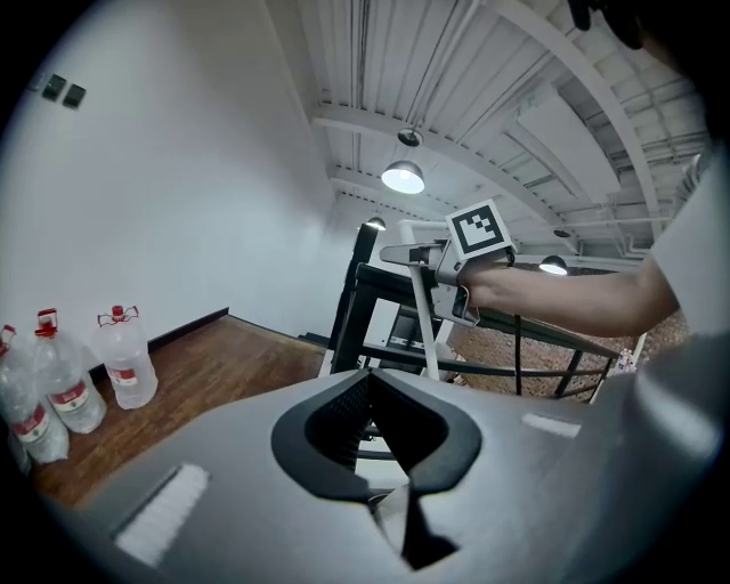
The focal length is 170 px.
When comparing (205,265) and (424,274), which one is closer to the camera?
(424,274)

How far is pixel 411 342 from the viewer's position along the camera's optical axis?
677.7 centimetres

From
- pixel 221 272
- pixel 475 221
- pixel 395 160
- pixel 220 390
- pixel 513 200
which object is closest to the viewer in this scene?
pixel 475 221

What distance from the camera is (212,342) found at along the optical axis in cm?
119.7

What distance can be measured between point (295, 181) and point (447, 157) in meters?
2.177

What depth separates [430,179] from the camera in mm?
3037

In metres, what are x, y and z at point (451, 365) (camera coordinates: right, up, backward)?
(0.290, -0.269, -0.528)

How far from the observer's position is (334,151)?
2879 millimetres

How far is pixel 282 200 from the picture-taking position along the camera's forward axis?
2120 millimetres

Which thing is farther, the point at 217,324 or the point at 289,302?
the point at 289,302

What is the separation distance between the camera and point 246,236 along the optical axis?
167.3 centimetres

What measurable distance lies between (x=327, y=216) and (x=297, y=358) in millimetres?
4247

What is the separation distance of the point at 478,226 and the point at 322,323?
596.7cm

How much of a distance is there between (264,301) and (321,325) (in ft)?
11.019

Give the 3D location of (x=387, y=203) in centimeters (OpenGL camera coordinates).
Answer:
(65.9, 262.3, -508.8)

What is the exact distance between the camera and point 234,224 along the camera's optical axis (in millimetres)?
1404

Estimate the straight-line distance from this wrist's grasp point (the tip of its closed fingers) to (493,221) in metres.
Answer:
0.202

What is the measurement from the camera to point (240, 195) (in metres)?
1.322

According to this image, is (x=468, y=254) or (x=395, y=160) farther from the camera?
(x=395, y=160)

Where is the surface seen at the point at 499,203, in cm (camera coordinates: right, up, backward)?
(273.2, 172.4, -284.3)

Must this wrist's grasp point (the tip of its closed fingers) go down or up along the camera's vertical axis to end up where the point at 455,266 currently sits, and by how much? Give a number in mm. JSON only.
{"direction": "up", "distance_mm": 79}

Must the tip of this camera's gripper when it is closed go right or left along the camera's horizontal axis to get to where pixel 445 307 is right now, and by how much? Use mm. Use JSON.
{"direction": "right", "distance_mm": 102}

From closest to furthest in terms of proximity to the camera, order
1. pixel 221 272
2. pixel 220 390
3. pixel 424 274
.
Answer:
pixel 424 274
pixel 220 390
pixel 221 272

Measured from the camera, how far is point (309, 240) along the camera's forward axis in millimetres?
3893

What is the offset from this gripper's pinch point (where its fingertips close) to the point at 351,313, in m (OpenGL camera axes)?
(-0.046, -0.017, -0.351)

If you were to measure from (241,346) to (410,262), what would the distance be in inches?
67.40

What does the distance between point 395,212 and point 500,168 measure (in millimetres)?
3758
